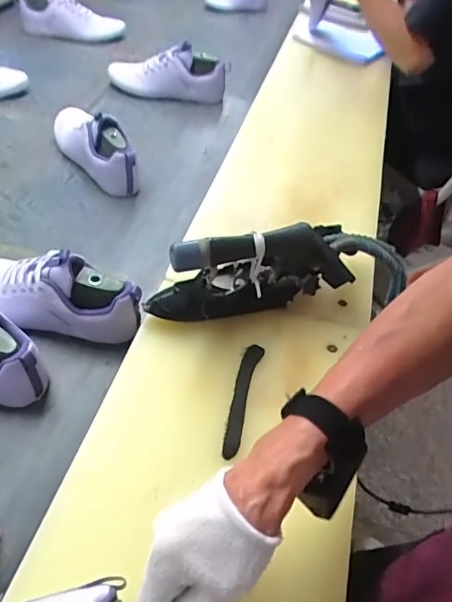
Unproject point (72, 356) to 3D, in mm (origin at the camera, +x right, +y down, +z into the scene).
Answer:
(-196, 71, 594)

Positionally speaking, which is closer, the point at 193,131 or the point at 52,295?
the point at 52,295

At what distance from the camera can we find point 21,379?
506 mm

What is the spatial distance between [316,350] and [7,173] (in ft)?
2.104

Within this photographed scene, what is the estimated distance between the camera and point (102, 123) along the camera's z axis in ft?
2.513

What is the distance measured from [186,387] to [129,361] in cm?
7.2

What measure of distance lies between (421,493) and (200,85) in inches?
44.98

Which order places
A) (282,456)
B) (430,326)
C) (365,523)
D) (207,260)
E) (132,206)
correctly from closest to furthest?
1. (282,456)
2. (430,326)
3. (207,260)
4. (132,206)
5. (365,523)

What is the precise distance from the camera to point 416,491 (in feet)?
3.928

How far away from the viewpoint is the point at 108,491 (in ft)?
1.409

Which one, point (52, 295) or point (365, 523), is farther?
point (365, 523)

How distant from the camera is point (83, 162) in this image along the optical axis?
820 mm

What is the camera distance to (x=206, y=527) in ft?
0.996

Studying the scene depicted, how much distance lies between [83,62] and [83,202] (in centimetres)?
57.5

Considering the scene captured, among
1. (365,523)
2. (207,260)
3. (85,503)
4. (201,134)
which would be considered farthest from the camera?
(365,523)

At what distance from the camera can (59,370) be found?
0.579m

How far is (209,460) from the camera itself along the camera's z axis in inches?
17.79

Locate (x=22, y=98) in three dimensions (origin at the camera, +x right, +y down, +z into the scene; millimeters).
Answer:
(-453, -451, 1032)

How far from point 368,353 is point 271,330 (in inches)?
8.33

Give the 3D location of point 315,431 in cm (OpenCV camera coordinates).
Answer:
(6.4, 9.3, 33.0)

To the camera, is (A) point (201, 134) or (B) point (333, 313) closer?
(B) point (333, 313)

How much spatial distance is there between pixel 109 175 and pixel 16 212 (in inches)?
6.42

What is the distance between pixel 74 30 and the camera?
1.379 m
